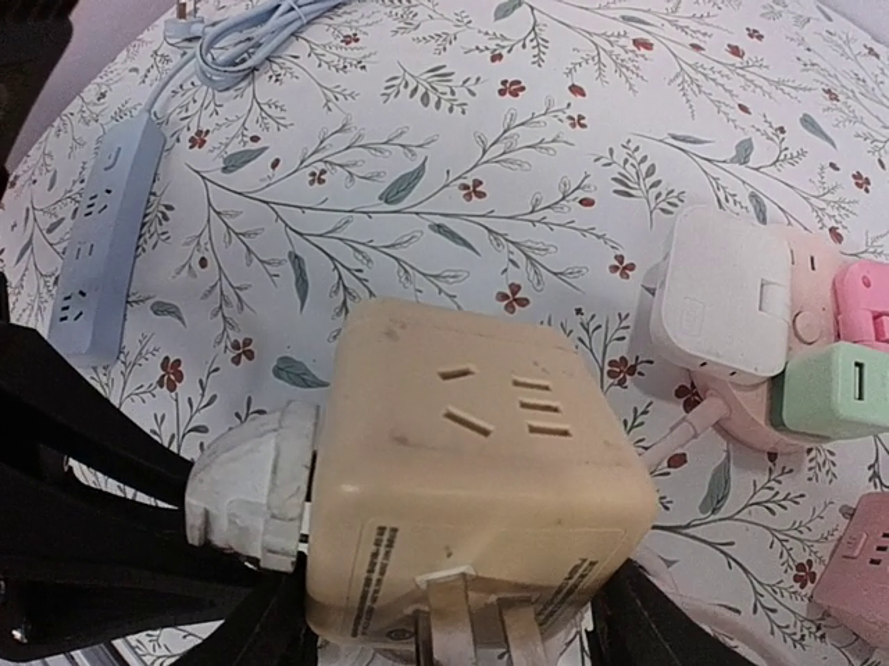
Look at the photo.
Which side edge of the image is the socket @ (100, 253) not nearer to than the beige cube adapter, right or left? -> right
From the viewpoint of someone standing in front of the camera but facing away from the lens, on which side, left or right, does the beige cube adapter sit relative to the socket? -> right
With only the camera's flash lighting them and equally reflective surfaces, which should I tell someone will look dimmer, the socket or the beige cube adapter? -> the socket
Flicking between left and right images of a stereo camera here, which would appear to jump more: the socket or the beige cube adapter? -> the beige cube adapter
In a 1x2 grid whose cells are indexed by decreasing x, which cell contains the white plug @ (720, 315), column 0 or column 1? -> column 0
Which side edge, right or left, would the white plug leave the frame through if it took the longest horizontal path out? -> left
